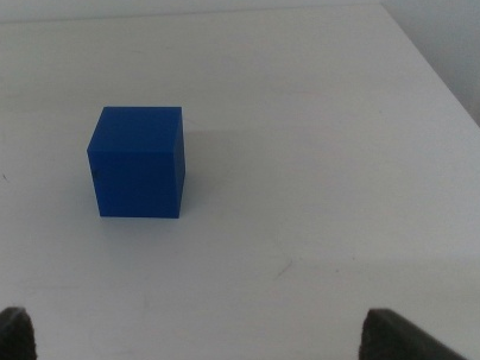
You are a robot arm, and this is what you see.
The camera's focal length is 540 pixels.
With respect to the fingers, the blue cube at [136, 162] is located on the left.
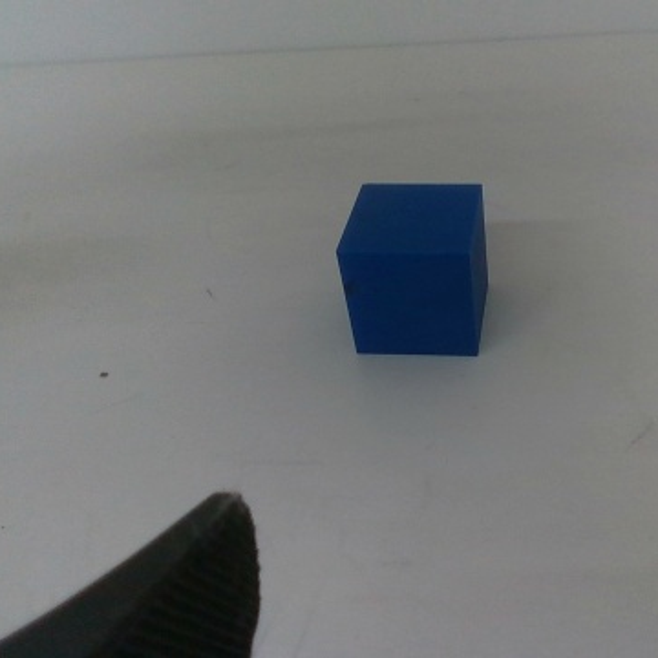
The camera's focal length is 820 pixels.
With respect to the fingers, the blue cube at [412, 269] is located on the left.
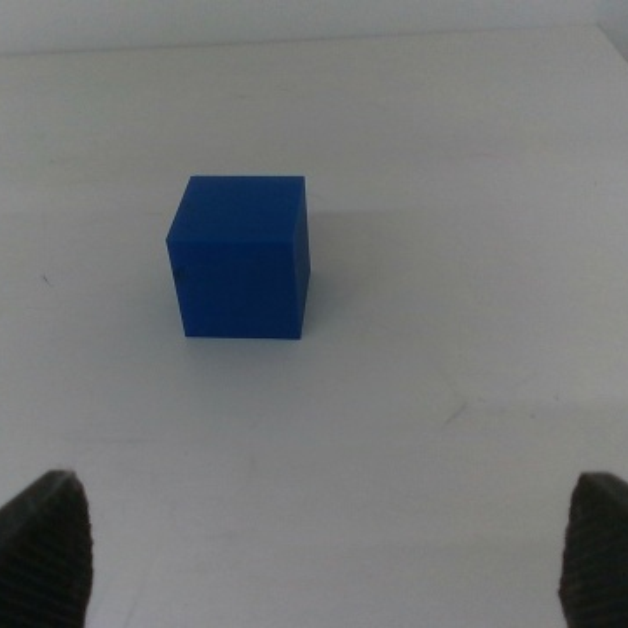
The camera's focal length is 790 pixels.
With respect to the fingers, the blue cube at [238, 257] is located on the left.
